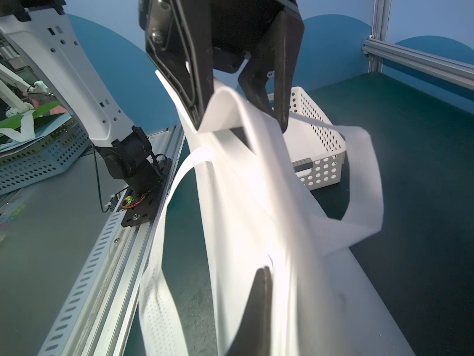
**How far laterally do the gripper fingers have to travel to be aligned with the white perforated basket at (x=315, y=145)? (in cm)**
Right 11.3 cm

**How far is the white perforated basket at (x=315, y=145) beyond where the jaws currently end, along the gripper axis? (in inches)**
~15.3 in

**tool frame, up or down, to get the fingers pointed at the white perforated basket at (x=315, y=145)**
Down

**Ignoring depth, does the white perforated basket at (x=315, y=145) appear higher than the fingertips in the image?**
Yes

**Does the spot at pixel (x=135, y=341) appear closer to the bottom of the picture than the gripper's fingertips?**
Yes

